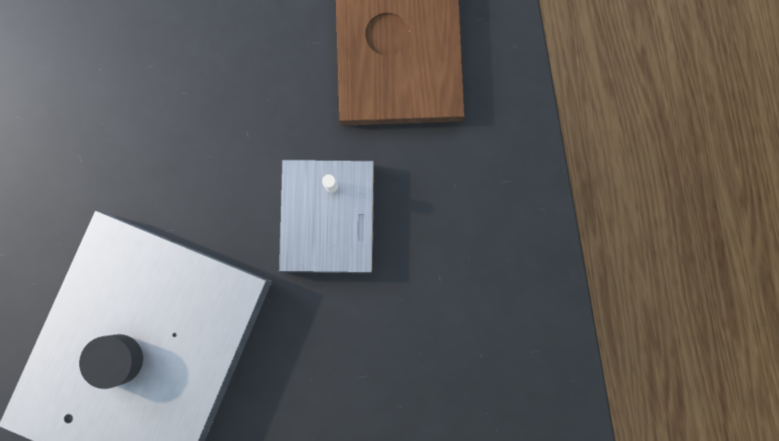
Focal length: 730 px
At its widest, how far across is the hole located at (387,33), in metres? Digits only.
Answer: 0.042
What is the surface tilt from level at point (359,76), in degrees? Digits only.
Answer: 0
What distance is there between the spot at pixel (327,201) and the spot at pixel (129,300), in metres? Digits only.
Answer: 0.199
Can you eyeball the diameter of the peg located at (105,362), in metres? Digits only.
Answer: 0.045
